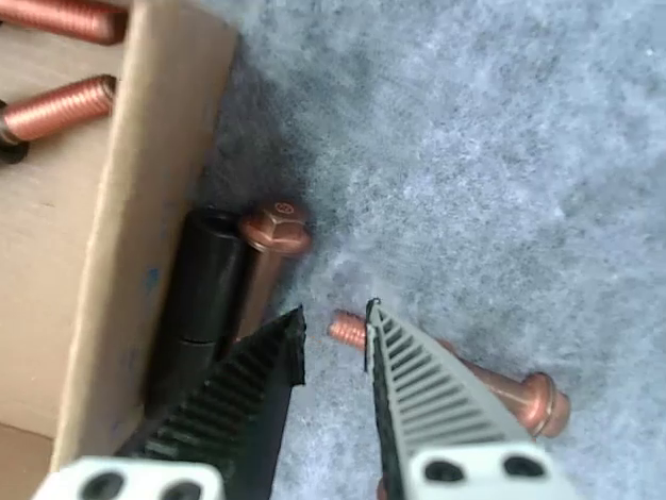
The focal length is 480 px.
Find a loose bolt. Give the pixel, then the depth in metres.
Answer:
(502,384), 0.144 metres

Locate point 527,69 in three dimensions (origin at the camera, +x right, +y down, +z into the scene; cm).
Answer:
(4.7, -4.4, 11.8)

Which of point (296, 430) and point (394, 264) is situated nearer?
point (394, 264)

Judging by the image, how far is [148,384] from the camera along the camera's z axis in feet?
0.478

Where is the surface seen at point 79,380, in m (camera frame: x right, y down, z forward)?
(-0.050, 0.026, 0.095)

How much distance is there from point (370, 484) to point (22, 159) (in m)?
0.152

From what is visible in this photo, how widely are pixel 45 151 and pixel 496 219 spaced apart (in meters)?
0.125

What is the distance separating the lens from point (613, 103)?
11.9 cm

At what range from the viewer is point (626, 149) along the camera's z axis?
12.3 centimetres

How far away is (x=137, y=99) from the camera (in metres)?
0.076

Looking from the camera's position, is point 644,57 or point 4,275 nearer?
point 644,57

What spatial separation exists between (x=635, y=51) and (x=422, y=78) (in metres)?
0.050

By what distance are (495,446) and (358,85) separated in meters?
0.088

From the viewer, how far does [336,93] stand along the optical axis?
0.403 ft

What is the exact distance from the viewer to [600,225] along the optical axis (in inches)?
5.15

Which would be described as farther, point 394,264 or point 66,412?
point 394,264

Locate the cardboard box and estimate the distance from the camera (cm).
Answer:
(110, 272), 8.8 cm

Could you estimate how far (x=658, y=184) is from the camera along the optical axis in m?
0.126

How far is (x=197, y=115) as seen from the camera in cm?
10.7
